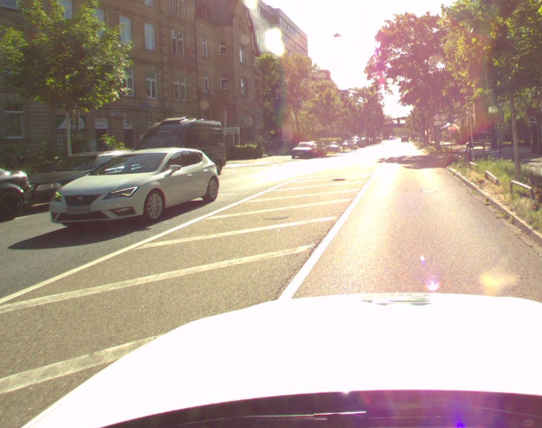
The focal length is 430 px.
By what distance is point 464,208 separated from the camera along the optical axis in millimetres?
7779

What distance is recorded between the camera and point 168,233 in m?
7.66

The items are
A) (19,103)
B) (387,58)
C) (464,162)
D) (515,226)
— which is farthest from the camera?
(387,58)

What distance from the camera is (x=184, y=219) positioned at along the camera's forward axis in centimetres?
883

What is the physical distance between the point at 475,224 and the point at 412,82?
27214 mm

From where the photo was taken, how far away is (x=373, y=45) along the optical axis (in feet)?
114

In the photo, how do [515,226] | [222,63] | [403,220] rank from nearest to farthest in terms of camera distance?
1. [515,226]
2. [403,220]
3. [222,63]

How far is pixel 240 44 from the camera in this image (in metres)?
46.7

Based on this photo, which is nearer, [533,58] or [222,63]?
[533,58]

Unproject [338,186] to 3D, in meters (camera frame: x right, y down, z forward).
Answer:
(1.98, -0.74, 12.45)

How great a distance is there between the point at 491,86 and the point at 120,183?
882cm

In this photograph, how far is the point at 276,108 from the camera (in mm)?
65269

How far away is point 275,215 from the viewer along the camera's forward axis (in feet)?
28.1

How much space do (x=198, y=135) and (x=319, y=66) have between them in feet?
157

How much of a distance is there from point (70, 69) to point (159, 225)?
35.8 ft

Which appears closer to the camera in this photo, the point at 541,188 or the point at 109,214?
the point at 541,188

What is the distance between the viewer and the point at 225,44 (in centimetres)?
4455

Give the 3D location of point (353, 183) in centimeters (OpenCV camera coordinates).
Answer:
(252, -86, 1298)

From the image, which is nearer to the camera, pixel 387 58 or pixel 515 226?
pixel 515 226

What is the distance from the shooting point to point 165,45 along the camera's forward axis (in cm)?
3796

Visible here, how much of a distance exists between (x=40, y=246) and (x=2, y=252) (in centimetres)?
44

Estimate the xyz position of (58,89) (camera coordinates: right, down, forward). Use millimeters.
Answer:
(-7386, -4592, 17555)

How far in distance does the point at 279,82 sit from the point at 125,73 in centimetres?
4433
